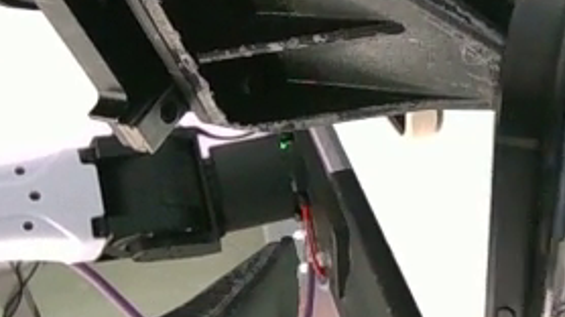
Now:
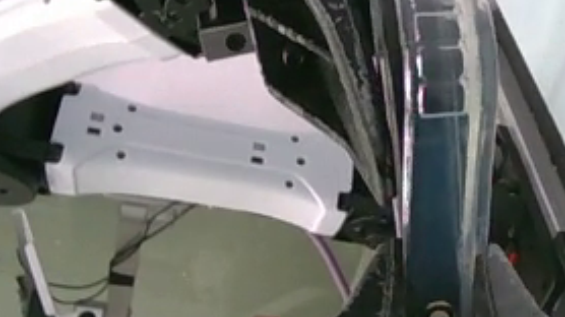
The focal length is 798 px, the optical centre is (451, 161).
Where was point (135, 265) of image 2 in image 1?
[32, 310]
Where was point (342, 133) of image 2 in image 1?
moved
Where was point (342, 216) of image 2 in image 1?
[102, 242]
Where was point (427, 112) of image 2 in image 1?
moved
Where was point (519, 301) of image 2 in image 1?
on the gripper
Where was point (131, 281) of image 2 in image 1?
out of view
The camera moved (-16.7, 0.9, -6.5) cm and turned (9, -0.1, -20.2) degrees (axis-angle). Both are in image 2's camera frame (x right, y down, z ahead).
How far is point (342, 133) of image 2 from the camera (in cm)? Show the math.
Match in image 1: it moved, so can't triangulate
Depth by eye ≈ 20.6 cm
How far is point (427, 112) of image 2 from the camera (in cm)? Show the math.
Match in image 1: it moved, so can't triangulate
Depth by eye ≈ 11.7 cm
